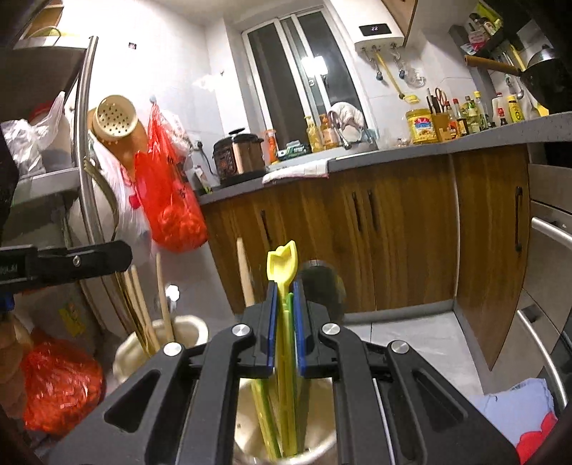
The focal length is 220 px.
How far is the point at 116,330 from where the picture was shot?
544 millimetres

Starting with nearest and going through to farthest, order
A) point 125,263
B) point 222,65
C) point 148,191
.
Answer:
point 125,263
point 148,191
point 222,65

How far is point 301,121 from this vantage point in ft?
4.821

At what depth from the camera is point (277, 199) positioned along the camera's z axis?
3.100 ft

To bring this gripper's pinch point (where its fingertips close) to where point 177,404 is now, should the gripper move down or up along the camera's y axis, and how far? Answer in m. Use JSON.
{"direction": "down", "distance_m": 0.017}

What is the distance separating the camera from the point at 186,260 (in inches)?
38.69

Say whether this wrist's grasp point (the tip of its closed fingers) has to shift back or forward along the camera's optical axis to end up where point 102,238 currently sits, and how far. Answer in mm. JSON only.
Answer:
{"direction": "forward", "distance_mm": 194}

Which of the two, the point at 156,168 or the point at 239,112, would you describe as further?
the point at 239,112

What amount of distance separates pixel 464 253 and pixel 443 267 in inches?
5.03

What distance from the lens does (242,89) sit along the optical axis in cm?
131.1

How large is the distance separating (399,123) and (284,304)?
1395 millimetres

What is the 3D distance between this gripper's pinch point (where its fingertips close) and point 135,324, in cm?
12.8

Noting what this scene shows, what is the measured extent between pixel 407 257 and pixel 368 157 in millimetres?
440

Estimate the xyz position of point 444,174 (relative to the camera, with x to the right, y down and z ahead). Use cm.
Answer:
(63.8, -23.8, 67.4)

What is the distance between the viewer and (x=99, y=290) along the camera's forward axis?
528 mm

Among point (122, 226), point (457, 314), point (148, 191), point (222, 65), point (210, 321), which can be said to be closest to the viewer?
point (122, 226)

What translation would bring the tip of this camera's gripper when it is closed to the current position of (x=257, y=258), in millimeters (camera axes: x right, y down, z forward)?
(-126, 78, 937)

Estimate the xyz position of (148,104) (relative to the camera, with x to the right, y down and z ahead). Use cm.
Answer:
(-66.8, -64.5, 79.8)

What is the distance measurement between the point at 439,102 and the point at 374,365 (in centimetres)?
139.8

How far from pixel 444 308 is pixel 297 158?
1267 millimetres

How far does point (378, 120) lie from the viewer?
115.6 cm

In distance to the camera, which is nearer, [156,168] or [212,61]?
[156,168]

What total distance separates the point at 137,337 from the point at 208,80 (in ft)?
5.596

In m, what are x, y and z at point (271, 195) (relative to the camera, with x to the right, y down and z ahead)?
(-0.054, -0.169, 0.950)

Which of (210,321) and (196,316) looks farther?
(210,321)

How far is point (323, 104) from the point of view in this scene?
4.584 ft

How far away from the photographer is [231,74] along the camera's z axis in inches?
49.14
